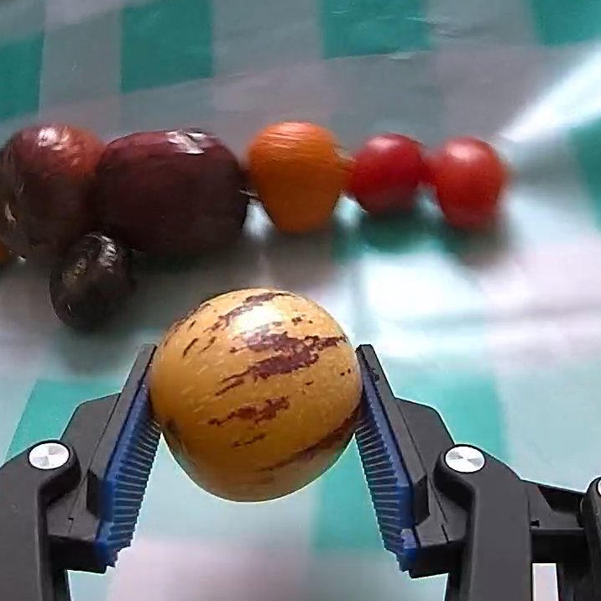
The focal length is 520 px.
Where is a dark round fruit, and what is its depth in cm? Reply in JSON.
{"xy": [93, 283], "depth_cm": 19.2}
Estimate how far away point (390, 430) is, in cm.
8.5
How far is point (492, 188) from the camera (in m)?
0.182
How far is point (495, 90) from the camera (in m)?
0.225
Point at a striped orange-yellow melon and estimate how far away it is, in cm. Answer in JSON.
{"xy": [256, 381], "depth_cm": 8.9}
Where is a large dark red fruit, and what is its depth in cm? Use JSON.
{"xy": [42, 177], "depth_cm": 20.6}
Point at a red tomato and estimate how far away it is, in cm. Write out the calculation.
Position in the image: (391, 165)
Edge pixels: (378, 214), (396, 135)
Apparent span = √((396 - 378)² + (214 - 135)²) = 81 px
Actual span ≈ 3.4 cm
Distance = focal length × actual span / apparent span = 520 × 3.4 / 81 = 21.8 cm
